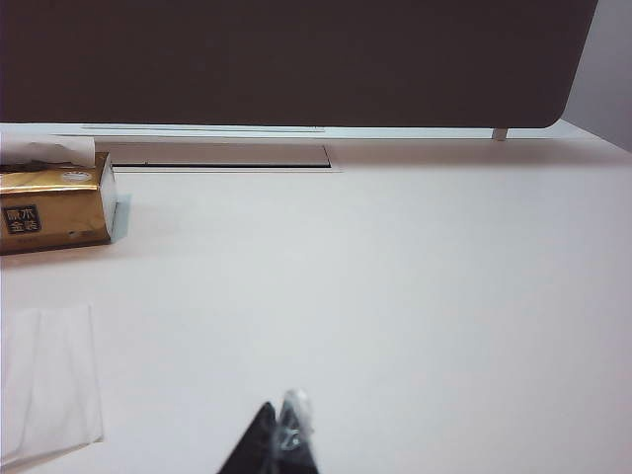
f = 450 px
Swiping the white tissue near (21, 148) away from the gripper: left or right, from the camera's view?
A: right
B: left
B
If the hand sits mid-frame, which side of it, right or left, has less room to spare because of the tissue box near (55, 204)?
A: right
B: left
B
